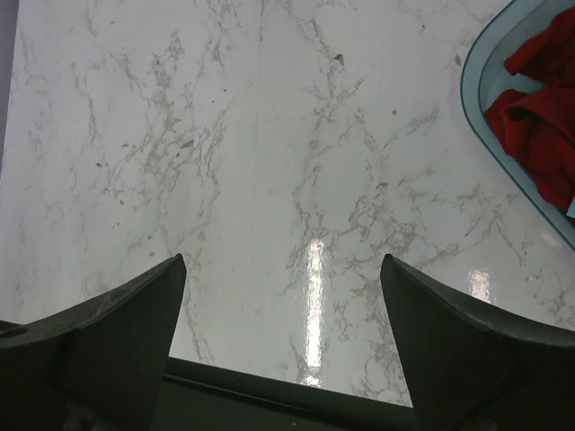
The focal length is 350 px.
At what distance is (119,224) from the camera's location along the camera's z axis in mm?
545

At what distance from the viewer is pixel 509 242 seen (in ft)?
1.082

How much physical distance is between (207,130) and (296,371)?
334 mm

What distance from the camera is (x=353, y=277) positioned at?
1.274 ft

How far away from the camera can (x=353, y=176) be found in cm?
39.9

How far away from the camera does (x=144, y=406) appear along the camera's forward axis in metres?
0.107

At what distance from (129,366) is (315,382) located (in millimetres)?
340

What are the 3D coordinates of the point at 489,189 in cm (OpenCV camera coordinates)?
(19.9, -2.6, 34.1)

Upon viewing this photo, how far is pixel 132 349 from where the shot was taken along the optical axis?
0.099 m

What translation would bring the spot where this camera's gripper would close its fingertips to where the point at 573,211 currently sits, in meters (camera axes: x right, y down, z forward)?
(0.195, -0.024, 0.084)

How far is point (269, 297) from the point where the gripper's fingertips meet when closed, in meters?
0.291

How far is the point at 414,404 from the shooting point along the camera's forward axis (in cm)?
11.4

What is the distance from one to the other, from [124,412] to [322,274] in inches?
12.62

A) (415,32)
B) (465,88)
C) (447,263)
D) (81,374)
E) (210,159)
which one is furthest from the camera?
(210,159)

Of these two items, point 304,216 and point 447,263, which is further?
point 304,216

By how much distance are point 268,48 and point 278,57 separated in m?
0.022

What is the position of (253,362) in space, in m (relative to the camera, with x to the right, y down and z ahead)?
(-0.039, 0.179, 0.429)

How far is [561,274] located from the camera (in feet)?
1.021

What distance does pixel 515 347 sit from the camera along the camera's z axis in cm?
6.3

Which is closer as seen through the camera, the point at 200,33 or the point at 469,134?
the point at 469,134

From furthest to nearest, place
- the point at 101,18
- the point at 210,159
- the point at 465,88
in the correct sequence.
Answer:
the point at 101,18
the point at 210,159
the point at 465,88

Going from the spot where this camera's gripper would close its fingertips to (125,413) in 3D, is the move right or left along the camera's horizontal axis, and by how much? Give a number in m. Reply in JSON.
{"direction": "left", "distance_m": 0.042}

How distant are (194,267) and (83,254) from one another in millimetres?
231

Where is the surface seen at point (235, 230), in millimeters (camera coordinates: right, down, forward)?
(-65, 18, 456)

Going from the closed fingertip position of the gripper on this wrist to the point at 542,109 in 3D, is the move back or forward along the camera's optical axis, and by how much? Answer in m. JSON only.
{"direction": "forward", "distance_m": 0.095}

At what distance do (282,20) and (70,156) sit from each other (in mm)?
432

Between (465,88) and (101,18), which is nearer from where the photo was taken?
(465,88)
